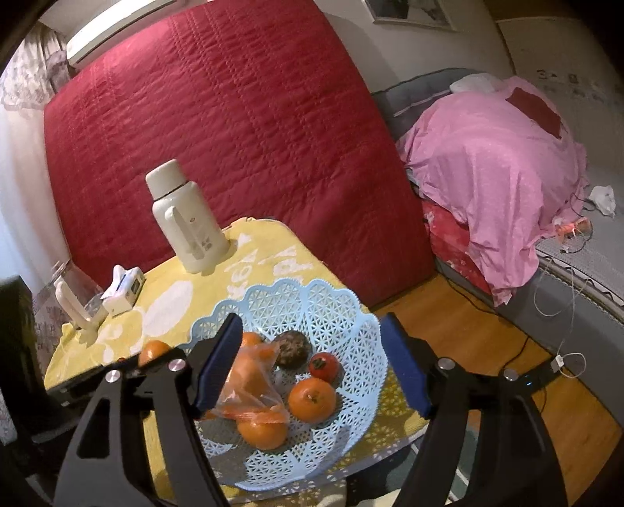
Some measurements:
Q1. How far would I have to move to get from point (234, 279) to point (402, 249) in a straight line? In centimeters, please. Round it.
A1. About 95 cm, straight-line.

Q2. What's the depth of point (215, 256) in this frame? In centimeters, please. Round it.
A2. That's 50 cm.

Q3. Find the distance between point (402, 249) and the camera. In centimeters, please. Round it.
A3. The depth is 114 cm.

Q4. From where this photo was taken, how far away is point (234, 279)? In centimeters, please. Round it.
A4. Estimated at 41 cm.

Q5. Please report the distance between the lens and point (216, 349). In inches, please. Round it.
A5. Somewhere near 4 in.

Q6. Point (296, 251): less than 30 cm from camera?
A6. nope

